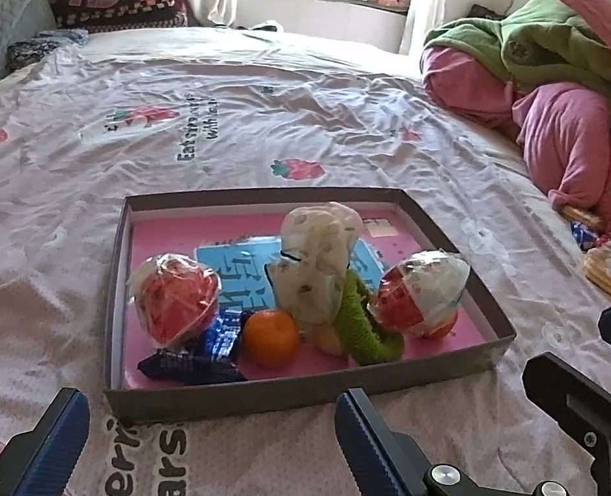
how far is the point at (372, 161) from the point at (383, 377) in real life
Around 39.6cm

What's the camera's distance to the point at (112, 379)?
Around 21.2cm

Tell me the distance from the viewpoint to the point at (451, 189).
Around 56.2cm

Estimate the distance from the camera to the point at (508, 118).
Around 86.6cm

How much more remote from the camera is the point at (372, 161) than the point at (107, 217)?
Around 21.2cm

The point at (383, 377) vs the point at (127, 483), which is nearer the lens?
The point at (127, 483)

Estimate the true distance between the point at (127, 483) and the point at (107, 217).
Around 27.6cm

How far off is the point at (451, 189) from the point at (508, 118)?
Around 48.4cm

